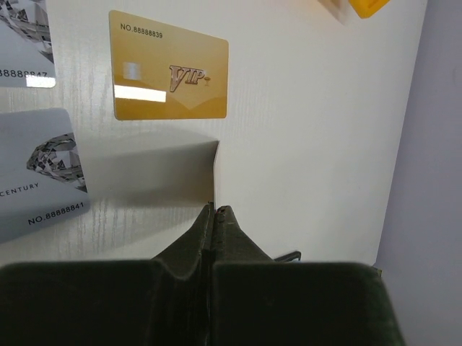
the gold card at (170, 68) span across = 5.3cm
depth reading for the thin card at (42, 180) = 12.9cm
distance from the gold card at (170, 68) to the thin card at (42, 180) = 9.2cm
